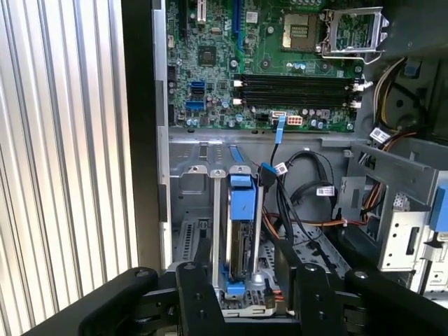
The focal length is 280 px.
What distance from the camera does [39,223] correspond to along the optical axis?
39.2 cm

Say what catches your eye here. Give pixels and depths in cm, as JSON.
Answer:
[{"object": "disk", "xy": [240, 224], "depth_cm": 24.3}]

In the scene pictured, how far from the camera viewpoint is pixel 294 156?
0.377 metres

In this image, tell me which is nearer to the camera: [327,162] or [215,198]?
[215,198]

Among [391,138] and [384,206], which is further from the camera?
[391,138]

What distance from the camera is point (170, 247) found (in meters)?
0.231

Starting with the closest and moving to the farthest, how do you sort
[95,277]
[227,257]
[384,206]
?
1. [227,257]
2. [384,206]
3. [95,277]

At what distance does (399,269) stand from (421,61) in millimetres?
273

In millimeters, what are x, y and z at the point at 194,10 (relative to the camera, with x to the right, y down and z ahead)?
(-34, -182, 311)

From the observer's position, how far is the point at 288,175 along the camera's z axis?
394 millimetres

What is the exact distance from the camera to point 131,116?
0.193m

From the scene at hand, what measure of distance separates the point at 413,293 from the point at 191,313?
2.99 inches

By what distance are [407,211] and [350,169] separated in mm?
121

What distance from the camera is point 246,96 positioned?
338 mm

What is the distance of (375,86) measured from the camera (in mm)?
361

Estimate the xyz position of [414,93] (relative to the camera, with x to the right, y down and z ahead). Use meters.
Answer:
(0.256, -0.105, 0.368)

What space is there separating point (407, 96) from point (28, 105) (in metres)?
0.497

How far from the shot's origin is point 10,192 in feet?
1.241
